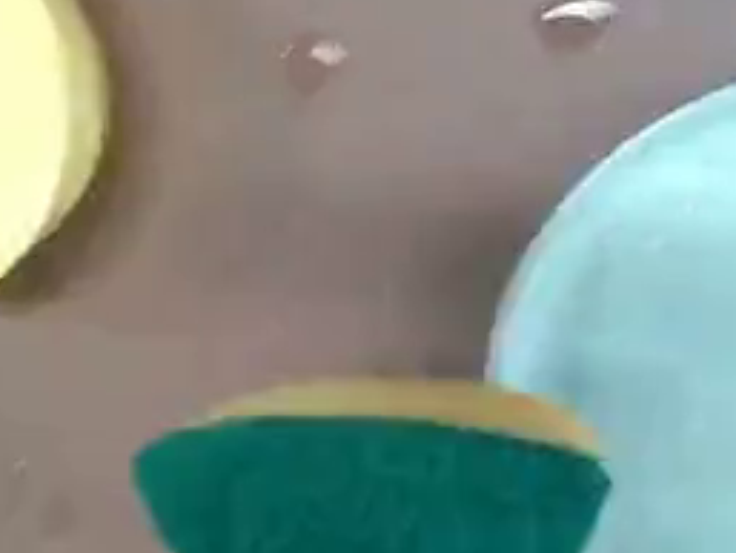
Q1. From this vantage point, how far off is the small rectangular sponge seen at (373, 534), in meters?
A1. 0.126

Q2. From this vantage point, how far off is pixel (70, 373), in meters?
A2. 0.353

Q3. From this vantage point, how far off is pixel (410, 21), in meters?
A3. 0.309

